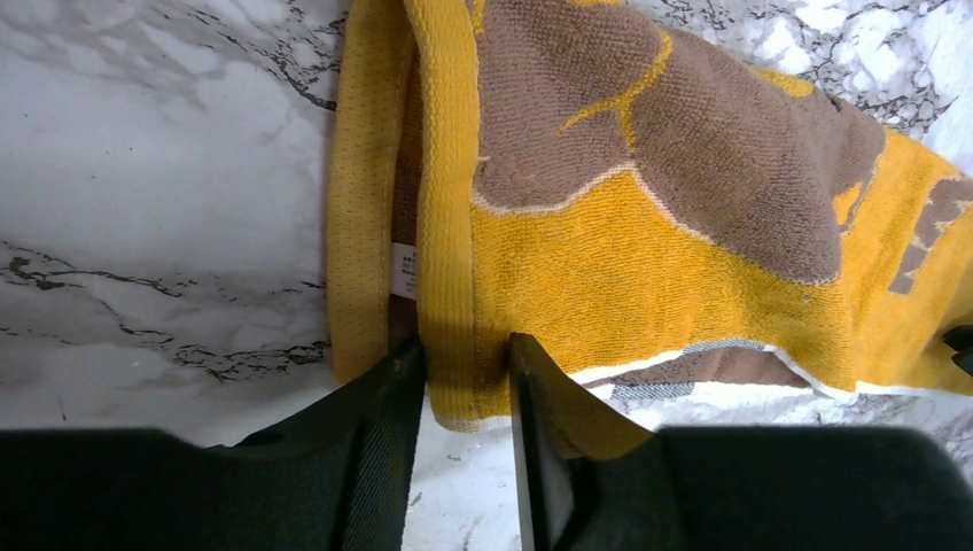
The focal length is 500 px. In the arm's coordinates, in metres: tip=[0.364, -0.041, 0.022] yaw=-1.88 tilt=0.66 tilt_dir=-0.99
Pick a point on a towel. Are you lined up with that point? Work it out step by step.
Towel: pixel (613, 194)
Going straight down, the gripper lands at: (466, 343)
Gap right in the picture ≈ 0.050 m
Gap up in the picture ≈ 0.041 m
Picture right, in the arm's axes = (cos(yaw), sin(yaw)) = (cos(-1.88), sin(-1.88)) = (-0.304, -0.953)
Picture up, in the arm's axes = (-sin(yaw), cos(yaw)) = (0.953, -0.304)
Move = gap right · picture right + gap up · picture up = 0.050 · (-0.304, -0.953) + 0.041 · (0.953, -0.304) = (0.024, -0.060) m
Goal = tip + move = (0.364, -0.041) + (0.024, -0.060) = (0.388, -0.101) m
Distance to move = √(0.024² + (-0.060)²) = 0.065 m
Lined up (within 0.02 m)? 0.065 ≥ 0.02, so no
